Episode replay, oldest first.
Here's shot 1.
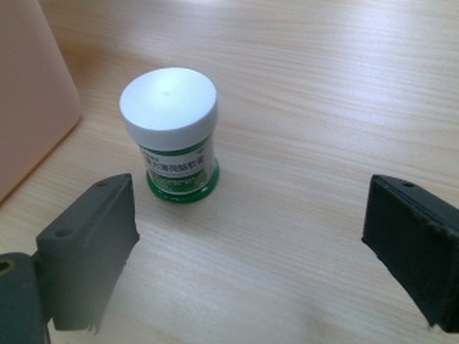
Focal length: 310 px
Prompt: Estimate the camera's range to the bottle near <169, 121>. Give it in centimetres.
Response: 11.9

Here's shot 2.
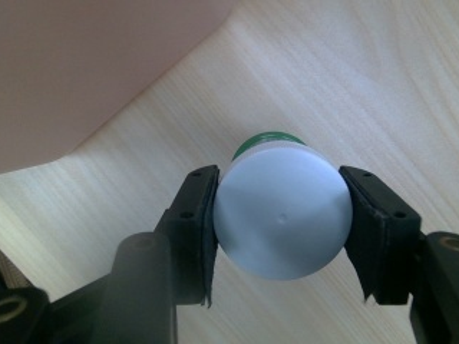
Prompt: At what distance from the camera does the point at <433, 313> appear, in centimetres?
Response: 6.0

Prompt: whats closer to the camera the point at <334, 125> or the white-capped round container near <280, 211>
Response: white-capped round container near <280, 211>

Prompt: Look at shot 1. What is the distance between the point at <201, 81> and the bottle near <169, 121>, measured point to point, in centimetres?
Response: 2.7

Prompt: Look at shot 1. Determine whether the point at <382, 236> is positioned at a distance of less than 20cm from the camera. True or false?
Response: True

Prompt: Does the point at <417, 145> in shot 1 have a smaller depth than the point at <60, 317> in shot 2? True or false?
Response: False

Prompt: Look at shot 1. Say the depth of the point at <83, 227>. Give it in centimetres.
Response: 6.8

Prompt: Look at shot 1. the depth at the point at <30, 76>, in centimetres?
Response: 14.9

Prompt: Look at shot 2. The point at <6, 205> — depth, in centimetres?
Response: 19.8

